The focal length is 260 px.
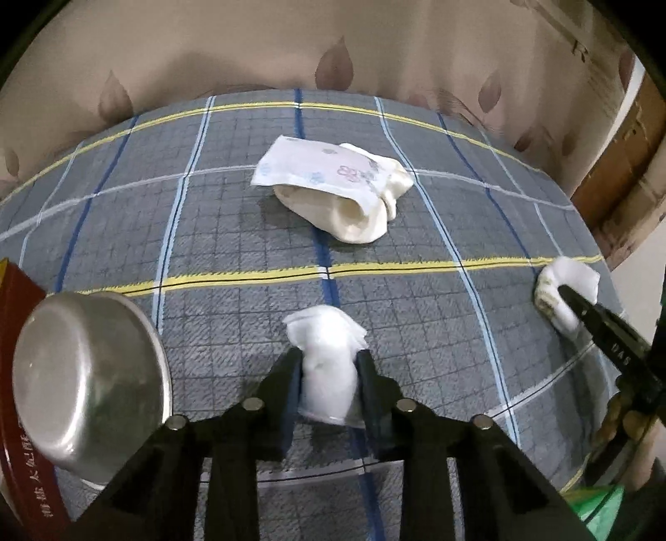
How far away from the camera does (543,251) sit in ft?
0.695

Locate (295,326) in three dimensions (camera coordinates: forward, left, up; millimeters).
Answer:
(124, 16, -20)

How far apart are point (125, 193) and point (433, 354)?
10.54 inches

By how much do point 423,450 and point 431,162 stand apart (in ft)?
0.885

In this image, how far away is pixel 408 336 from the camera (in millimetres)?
139

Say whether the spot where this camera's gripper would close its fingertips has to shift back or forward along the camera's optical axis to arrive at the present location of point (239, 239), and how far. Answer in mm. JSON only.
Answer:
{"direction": "forward", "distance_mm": 24}

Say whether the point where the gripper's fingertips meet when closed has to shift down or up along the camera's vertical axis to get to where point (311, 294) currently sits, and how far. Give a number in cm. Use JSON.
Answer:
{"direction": "up", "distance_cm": 3.0}

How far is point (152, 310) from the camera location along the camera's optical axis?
0.123 m

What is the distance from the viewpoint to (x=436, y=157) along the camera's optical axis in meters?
0.248

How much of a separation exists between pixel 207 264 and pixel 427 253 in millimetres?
148

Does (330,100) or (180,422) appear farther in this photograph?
(330,100)

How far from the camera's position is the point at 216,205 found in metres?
0.165

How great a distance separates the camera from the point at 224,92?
0.226m

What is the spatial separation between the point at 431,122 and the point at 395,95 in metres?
0.063

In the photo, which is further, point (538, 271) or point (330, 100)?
point (330, 100)

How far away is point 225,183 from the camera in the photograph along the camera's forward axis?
0.581 ft

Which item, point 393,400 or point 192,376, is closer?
point 393,400

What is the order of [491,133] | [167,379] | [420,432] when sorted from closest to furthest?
[420,432] → [167,379] → [491,133]

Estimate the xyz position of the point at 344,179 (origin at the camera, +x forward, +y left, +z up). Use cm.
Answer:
(12.2, -0.8, 5.4)

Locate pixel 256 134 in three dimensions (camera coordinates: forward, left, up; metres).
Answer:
(0.214, 0.072, 0.151)

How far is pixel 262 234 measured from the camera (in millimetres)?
159

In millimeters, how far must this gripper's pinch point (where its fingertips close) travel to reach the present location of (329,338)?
22

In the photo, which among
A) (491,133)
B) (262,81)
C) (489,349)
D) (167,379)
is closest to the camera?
(167,379)

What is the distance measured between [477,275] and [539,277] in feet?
0.280

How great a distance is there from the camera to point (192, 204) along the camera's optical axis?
0.163m

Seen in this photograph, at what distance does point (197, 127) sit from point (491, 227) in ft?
1.038

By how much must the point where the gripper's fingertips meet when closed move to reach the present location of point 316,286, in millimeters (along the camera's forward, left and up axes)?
(16, 7, 35)
